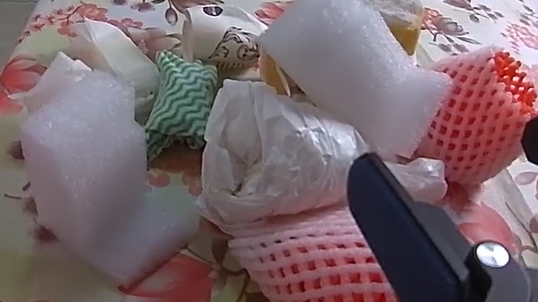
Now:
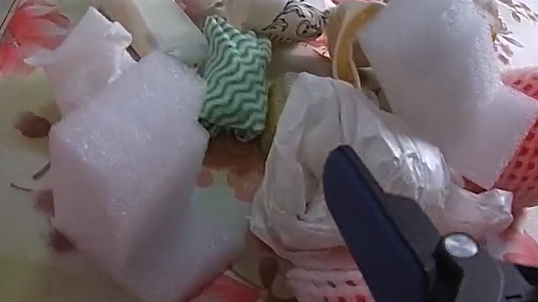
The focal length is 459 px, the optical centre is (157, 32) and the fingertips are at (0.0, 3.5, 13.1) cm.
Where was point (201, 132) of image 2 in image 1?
[140, 130]
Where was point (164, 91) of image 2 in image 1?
[99, 95]
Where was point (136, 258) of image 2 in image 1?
[99, 240]
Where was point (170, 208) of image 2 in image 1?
[123, 197]
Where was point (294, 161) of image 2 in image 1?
[219, 147]
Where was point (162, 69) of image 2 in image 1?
[101, 81]
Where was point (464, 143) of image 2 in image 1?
[376, 120]
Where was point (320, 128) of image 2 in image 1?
[239, 120]
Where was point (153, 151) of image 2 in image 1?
[94, 140]
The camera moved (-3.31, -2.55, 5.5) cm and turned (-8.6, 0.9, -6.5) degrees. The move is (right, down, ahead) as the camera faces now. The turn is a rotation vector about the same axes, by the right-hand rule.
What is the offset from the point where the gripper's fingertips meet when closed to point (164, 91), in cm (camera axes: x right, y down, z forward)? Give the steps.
In image 1: (99, 95)
Lens distortion: small
With the camera's turn undone = (99, 95) rotated by (8.6, -0.9, 6.5) degrees = (89, 19)
Disparity in x = 89 - 164 = -75 px
Pixels from centre = 89 - 157 = -68 px
Depth = (focal length × move right - pixels from centre × move ahead) / disparity = (459 × (-3.31) - (-68) × 5.5) / (-75) = (-1519.29 - (-374)) / (-75) = -1145.29 / (-75) = 15.3 cm
Right of the camera = (x - centre x) × depth / focal length = (164 - 157) × 15.3 / 459 = 0.2 cm
Down from the camera = (y - centre y) × depth / focal length = (91 - 32) × 15.3 / 459 = 2.0 cm
Offset = (right, down, depth) - fingertips = (0.2, 2.0, 15.3) - (0.0, 3.5, 13.1) = (0.2, -1.5, 2.2) cm
Between the fingers? no
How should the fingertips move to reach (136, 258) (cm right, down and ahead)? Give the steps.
In image 1: (99, 240)
Lens distortion: noticeable, but triangulation still works here
With the camera's turn undone = (99, 240) rotated by (8.6, -0.9, 6.5) degrees = (77, 154)
Disparity in y = 154 - 258 = -104 px
Pixels from centre = 154 - 32 = 122 px
Depth = (focal length × move down - pixels from centre × move ahead) / disparity = (459 × (-2.55) - 122 × 5.5) / (-104) = (-1170.45 - 671) / (-104) = -1841.45 / (-104) = 17.7 cm
Right of the camera ≈ -0.9 cm
Down from the camera ≈ 9.5 cm
Offset = (right, down, depth) - fingertips = (-0.9, 9.5, 17.7) - (0.0, 3.5, 13.1) = (-0.9, 6.0, 4.6) cm
Between the fingers? no
